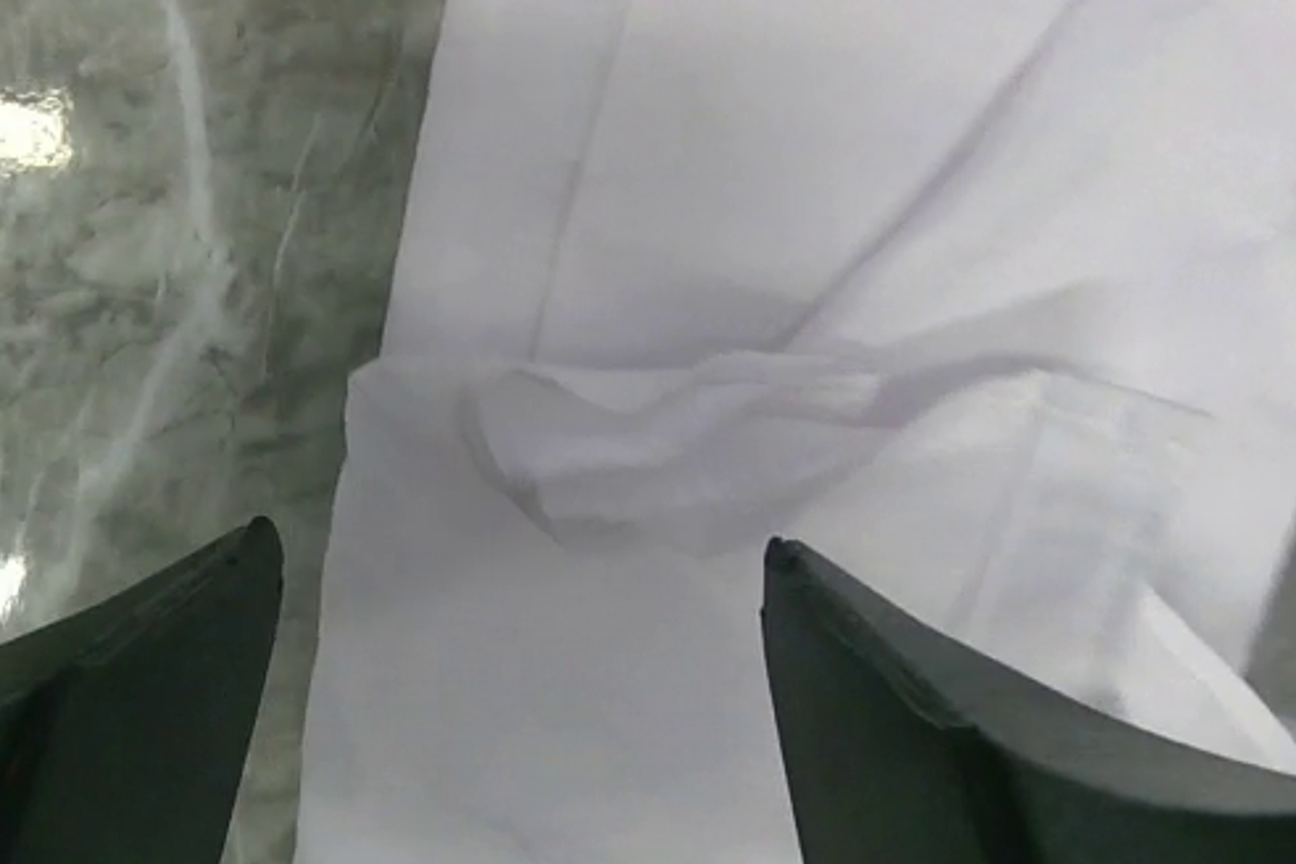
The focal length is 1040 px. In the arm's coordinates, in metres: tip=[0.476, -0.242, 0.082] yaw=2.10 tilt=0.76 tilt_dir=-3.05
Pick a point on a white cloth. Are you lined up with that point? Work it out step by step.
White cloth: at (1033, 380)
Where the gripper would land if it went straight down: (429, 473)
Error right in the picture ≈ 0.133 m
Error up in the picture ≈ 0.013 m
Picture right, in the arm's axes = (cos(yaw), sin(yaw)) = (cos(2.10), sin(2.10)) = (-0.505, 0.863)
Picture up, in the arm's axes = (-sin(yaw), cos(yaw)) = (-0.863, -0.505)
Move = error right · picture right + error up · picture up = 0.133 · (-0.505, 0.863) + 0.013 · (-0.863, -0.505) = (-0.078, 0.108) m
New position = tip + move = (0.476, -0.242) + (-0.078, 0.108) = (0.398, -0.134) m
Length of the move = √((-0.078)² + 0.108²) = 0.133 m
Lined up (within 0.02 m)? 0.133 ≥ 0.02, so no
